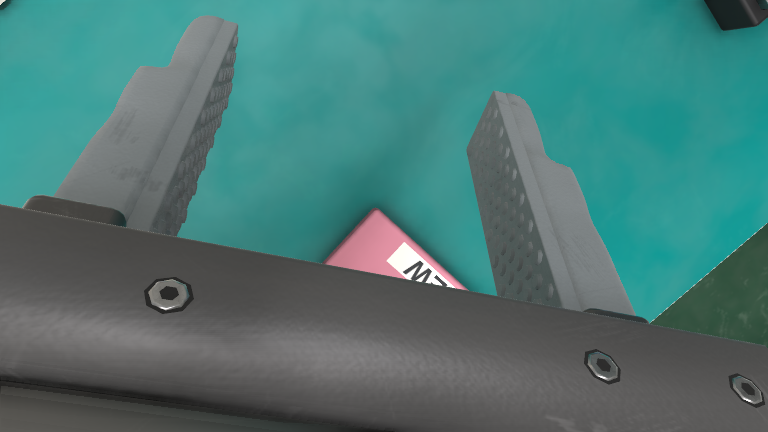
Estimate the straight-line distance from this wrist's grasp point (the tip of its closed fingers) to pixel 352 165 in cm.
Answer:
10.9

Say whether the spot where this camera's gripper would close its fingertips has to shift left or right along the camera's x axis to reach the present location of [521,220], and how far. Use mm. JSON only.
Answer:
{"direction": "right", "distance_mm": 34}

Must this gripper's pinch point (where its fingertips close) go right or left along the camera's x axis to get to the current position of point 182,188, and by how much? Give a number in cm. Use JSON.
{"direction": "left", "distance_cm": 2.9}

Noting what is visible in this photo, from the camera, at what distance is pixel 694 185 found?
286 millimetres

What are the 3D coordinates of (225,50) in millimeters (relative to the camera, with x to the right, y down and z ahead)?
(-35, -36, 125)

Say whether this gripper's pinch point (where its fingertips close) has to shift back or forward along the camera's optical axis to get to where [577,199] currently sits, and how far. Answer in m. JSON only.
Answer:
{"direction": "back", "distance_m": 0.030}

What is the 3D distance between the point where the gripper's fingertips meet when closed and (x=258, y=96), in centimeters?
10.9

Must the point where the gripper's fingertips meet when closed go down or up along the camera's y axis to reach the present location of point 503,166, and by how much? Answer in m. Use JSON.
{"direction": "down", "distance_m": 0.021}

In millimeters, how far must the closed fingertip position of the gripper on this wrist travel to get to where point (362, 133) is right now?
106

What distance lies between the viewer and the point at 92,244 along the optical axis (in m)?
0.061

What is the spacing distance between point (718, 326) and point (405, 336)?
140.3 cm

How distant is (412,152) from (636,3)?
0.124 meters

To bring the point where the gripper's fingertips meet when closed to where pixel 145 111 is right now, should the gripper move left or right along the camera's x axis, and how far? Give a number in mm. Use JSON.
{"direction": "left", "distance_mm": 36}

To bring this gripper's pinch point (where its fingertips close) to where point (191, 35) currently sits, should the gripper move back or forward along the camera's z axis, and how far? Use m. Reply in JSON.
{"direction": "back", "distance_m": 0.024}

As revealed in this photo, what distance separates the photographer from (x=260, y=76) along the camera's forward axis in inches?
9.57

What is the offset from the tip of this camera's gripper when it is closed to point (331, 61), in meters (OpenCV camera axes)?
(-0.017, -0.034, 0.097)

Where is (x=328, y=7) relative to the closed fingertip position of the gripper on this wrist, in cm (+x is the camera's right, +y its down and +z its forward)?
(-1.8, -5.6, 9.2)

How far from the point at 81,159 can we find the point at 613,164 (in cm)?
24.7

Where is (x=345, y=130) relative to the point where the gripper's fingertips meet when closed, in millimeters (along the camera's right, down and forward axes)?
(-11, -5, 104)

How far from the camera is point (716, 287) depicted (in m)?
1.219
